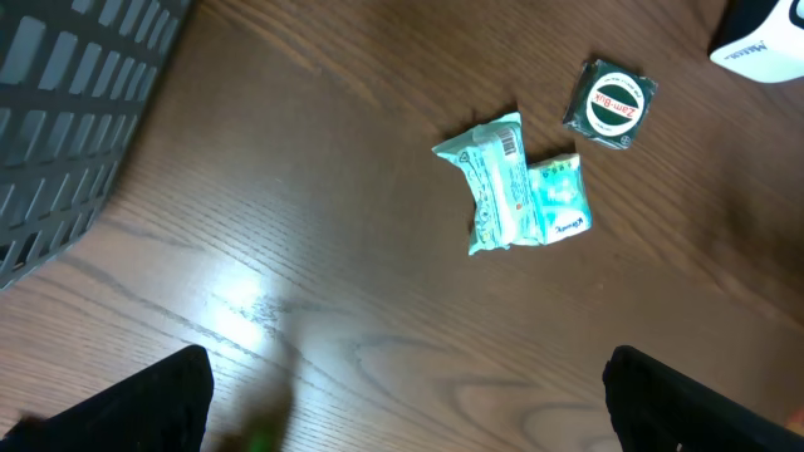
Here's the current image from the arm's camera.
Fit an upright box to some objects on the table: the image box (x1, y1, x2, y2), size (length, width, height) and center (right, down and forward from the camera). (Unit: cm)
1. small dark green box: [563, 60, 657, 149], [6.6, 6.6, 3.2], [18.7, -11.2, 37.7] cm

